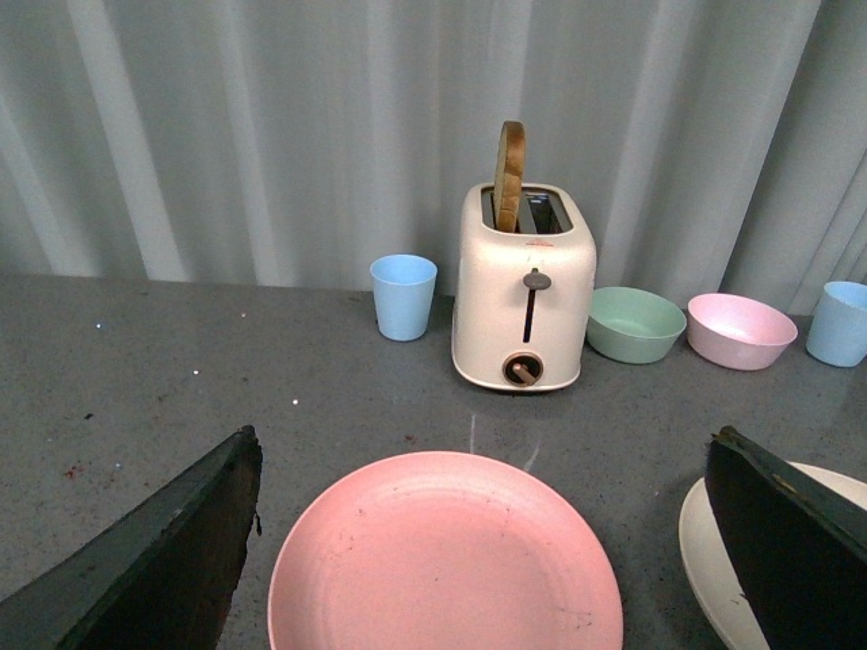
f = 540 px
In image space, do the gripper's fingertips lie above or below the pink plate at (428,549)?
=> above
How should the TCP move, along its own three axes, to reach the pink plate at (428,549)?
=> left: 1.2 cm; down: 27.8 cm; forward: 19.6 cm
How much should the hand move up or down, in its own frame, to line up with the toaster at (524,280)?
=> down: 12.9 cm
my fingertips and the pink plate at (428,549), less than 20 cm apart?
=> no
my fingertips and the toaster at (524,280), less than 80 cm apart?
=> yes
